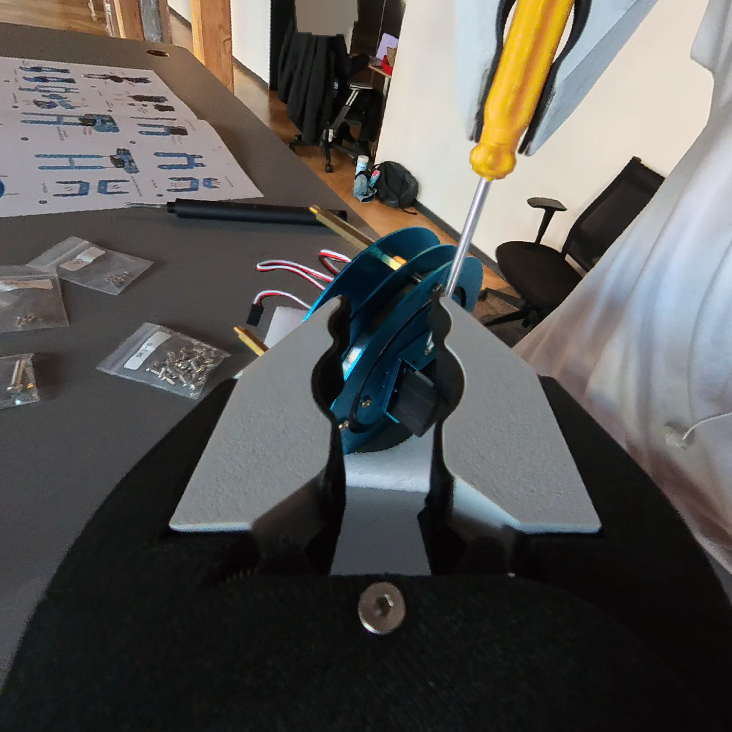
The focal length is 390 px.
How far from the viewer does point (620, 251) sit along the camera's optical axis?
0.32m

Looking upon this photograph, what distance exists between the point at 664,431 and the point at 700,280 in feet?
0.36

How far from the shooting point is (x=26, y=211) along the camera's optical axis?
1.048 feet

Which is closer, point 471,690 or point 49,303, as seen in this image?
point 471,690

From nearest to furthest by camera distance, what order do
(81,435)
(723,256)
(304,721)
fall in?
(304,721)
(81,435)
(723,256)

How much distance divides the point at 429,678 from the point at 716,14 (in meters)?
0.43

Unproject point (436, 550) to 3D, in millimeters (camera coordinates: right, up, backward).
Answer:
(36, -90, -201)

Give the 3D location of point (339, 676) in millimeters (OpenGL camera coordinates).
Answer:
(-3, -35, -48)

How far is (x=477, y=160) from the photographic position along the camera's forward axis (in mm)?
128

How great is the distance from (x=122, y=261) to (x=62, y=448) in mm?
155

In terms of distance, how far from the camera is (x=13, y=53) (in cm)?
53.9

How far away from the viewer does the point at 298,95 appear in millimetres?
2909

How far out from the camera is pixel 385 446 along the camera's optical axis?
22.7 centimetres

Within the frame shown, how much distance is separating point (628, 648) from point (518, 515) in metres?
0.02

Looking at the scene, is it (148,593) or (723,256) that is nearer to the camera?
(148,593)

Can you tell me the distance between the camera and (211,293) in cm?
29.5

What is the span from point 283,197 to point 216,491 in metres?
0.40

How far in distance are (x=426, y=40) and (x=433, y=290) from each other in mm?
3270

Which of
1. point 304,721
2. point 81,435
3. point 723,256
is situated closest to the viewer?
point 304,721

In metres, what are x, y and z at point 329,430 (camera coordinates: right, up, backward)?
(-0.007, -0.013, -0.083)

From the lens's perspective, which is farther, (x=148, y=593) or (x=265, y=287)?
(x=265, y=287)

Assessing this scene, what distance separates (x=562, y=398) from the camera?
0.09m

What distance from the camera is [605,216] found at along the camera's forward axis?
70.89 inches
